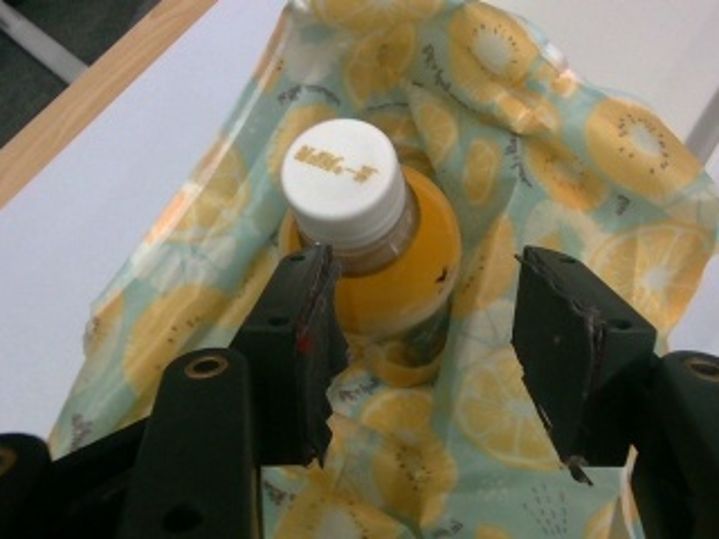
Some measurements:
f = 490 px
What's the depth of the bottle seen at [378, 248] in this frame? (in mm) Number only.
131
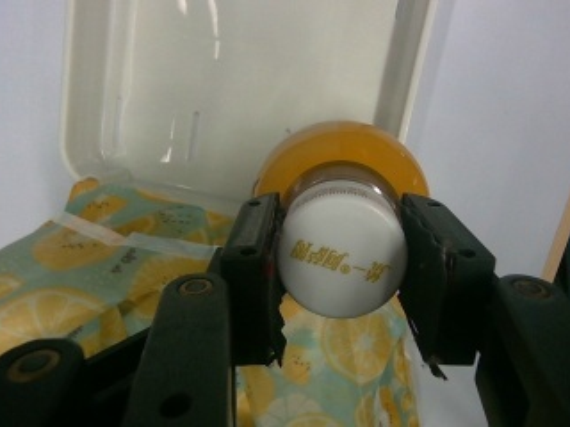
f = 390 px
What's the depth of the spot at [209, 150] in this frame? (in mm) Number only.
272
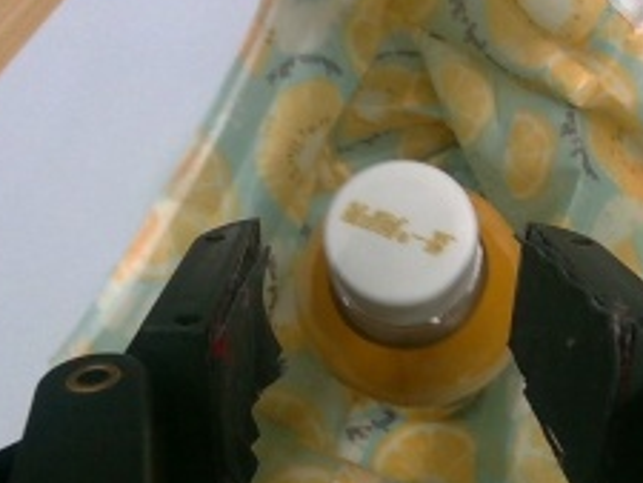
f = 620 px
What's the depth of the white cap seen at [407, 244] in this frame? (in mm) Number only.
116
